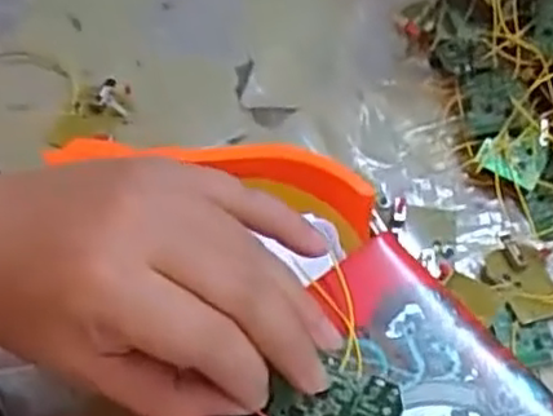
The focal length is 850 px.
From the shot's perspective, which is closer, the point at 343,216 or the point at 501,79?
the point at 343,216

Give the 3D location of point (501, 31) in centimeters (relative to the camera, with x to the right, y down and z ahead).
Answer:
(12.3, -9.6, 46.1)

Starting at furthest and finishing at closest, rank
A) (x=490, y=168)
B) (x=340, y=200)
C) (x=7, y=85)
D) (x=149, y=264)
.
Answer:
(x=7, y=85) > (x=490, y=168) > (x=340, y=200) > (x=149, y=264)

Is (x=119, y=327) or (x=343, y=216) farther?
(x=343, y=216)

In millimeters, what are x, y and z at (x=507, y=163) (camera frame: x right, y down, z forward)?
(120, -23, 439)

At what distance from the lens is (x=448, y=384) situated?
0.979 feet

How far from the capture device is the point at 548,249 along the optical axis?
0.42 m

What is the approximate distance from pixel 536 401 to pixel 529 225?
154 mm

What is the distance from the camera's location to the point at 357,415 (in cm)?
28.4

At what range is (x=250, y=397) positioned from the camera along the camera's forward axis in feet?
0.90

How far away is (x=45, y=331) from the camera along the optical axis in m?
0.27

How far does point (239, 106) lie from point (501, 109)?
14.4 cm

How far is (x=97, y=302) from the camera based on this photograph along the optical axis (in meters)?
0.26

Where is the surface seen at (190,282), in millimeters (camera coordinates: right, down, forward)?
(-26, 23, 261)

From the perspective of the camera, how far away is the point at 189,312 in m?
0.26

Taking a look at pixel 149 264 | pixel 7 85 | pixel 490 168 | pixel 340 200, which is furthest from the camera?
pixel 7 85

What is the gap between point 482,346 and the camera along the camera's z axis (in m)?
0.31

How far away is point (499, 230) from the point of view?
434mm

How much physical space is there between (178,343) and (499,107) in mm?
256

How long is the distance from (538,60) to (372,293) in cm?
19.5

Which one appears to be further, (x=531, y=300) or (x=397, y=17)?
(x=397, y=17)

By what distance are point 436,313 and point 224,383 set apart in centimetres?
9.0

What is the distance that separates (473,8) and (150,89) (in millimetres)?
192
